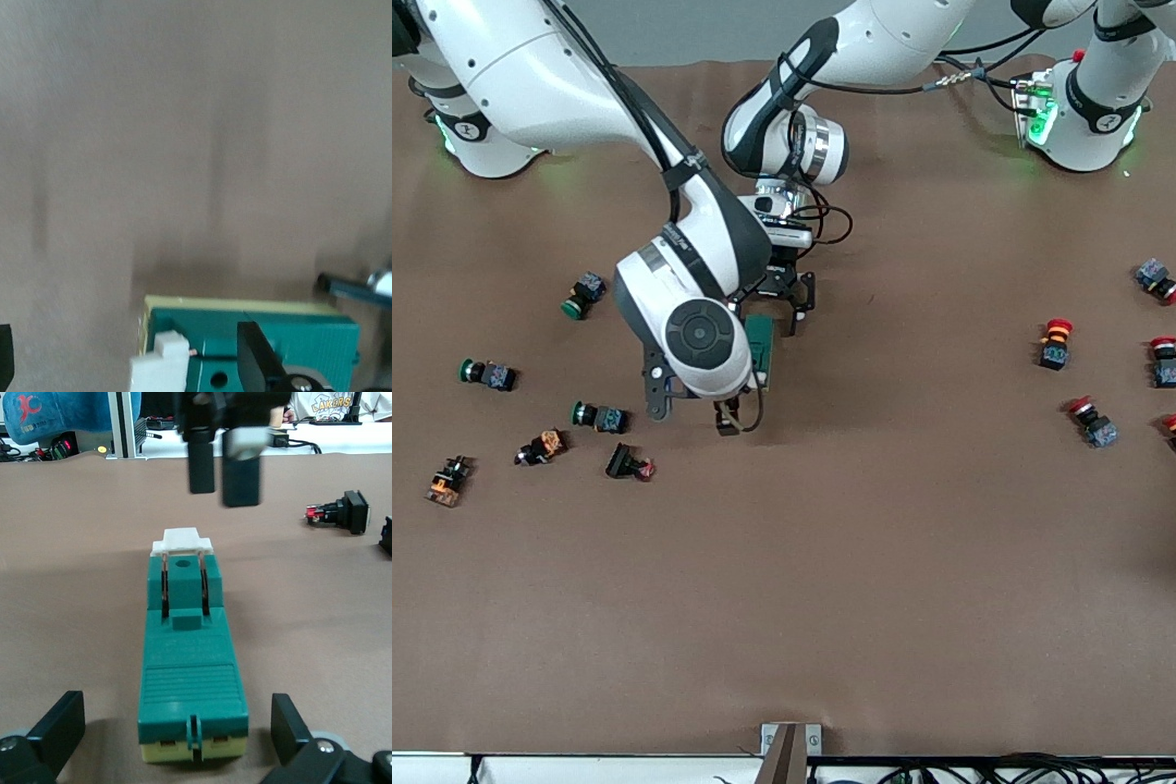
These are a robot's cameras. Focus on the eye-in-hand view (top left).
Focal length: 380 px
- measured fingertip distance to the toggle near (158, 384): 3.6 centimetres
